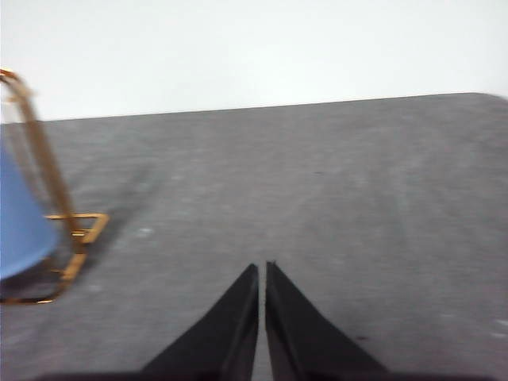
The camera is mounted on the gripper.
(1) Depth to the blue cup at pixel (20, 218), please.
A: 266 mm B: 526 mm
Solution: A
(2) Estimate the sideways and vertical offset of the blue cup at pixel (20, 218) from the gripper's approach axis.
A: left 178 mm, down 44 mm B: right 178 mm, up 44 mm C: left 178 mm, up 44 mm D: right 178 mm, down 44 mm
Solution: A
